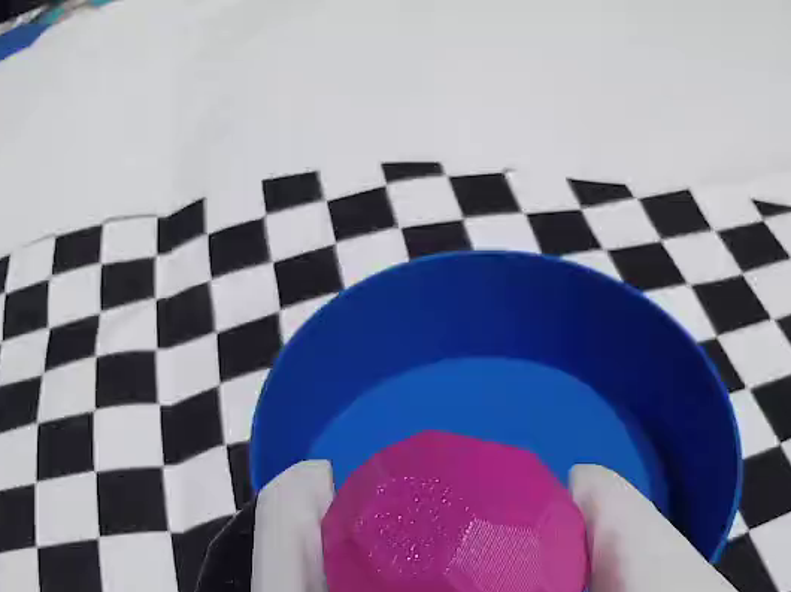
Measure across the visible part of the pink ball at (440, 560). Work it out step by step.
Real size ~ 3.5 cm
Endpoints: (324, 560), (587, 560)
Size in pixels = 587 - 324 = 263 px
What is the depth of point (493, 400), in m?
0.214
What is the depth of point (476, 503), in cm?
10.2
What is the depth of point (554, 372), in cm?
22.0
